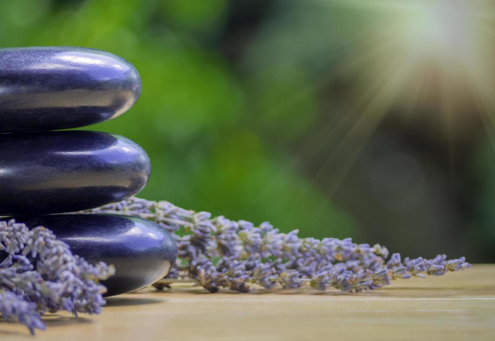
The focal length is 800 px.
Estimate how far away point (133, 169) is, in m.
0.25
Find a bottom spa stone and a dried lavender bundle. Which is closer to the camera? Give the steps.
Bottom spa stone: at (115, 246), depth ≈ 24.1 cm
Dried lavender bundle: at (272, 253), depth ≈ 28.5 cm
Depths: 24.1 < 28.5
Closer to the camera: bottom spa stone
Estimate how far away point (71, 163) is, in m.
0.24
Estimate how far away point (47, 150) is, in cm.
23.9
